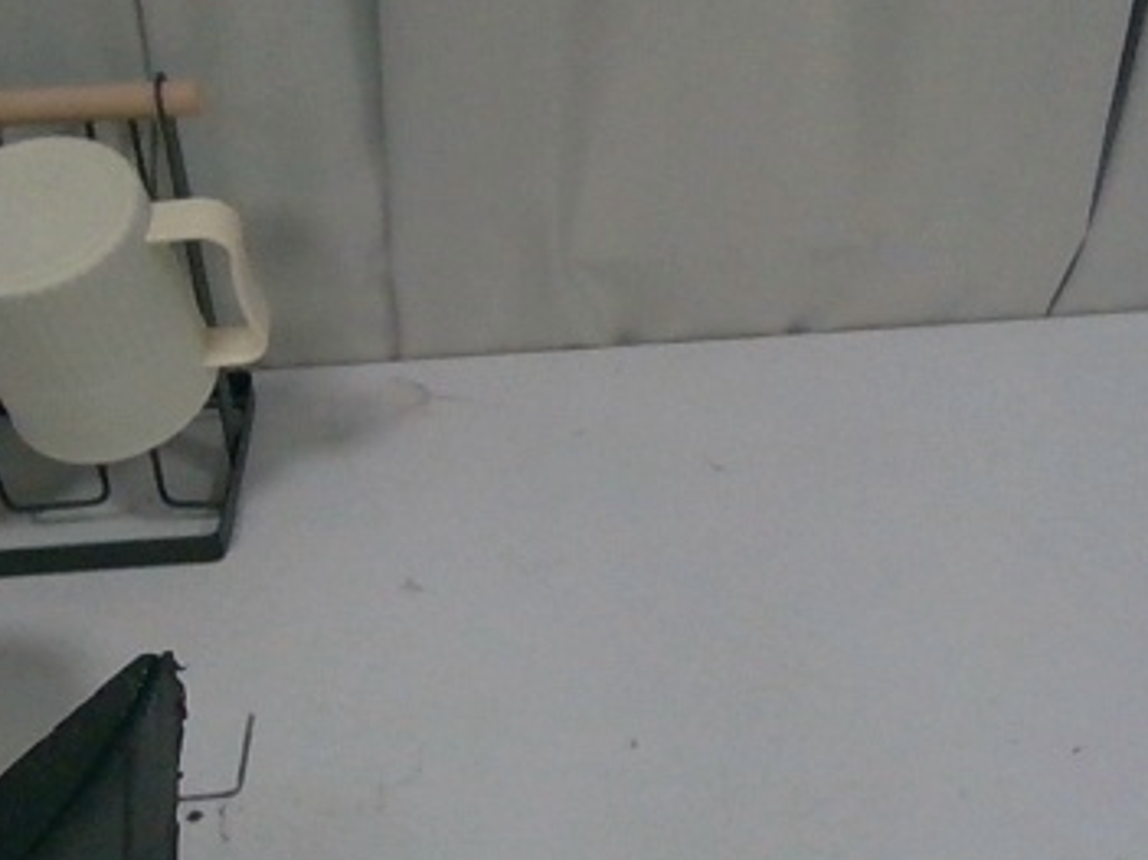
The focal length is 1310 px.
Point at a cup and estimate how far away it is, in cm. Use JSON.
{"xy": [47, 246], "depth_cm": 42.7}
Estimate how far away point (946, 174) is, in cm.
61.4
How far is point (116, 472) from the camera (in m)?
0.567
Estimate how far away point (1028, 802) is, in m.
0.413
